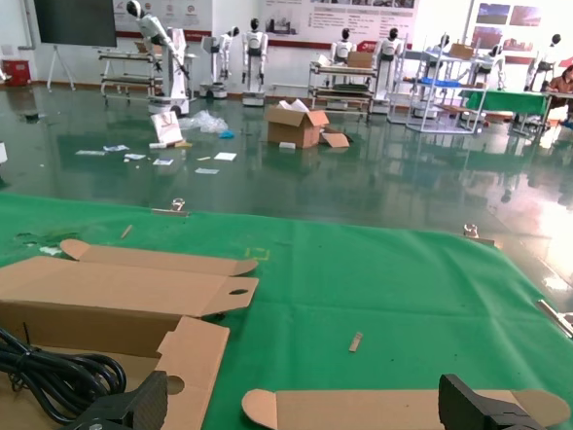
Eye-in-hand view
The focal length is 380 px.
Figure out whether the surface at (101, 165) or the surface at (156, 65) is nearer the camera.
the surface at (101, 165)
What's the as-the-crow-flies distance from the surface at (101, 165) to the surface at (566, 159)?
Roughly 4.84 meters in a straight line.
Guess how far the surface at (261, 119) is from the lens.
Close to 5.28 meters.
